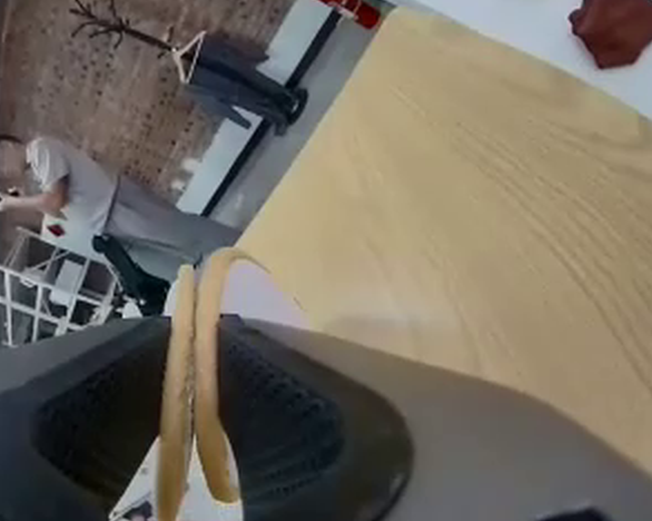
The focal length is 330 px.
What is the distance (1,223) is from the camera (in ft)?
9.475

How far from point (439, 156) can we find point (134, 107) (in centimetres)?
280.3

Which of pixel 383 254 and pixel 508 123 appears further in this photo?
pixel 383 254

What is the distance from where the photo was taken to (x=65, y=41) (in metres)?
1.641

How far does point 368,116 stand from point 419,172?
124 mm

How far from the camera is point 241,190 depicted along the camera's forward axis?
282.0cm

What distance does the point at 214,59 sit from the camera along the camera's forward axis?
1.937 metres

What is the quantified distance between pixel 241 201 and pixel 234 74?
1.071 meters

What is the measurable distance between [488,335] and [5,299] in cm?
499.5

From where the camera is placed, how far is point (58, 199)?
4.204 ft

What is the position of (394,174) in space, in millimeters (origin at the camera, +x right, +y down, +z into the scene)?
(70, -81, 342)

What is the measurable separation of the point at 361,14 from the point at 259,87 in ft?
2.969

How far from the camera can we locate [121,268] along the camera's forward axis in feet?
8.055

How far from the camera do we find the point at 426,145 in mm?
315

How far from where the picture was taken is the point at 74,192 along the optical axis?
4.449 ft

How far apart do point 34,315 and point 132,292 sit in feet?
8.128

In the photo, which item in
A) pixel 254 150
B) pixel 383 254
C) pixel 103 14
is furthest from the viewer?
pixel 254 150

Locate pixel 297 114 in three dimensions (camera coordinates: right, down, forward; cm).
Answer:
(-16.5, -103.5, 231.2)

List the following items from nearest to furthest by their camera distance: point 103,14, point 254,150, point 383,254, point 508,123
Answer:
point 508,123 < point 383,254 < point 103,14 < point 254,150

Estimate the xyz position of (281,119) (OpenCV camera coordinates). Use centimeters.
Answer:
(-28.5, -102.2, 234.1)

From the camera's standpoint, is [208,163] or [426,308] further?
[208,163]

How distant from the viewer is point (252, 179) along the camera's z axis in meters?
2.710

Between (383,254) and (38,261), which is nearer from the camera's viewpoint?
(383,254)
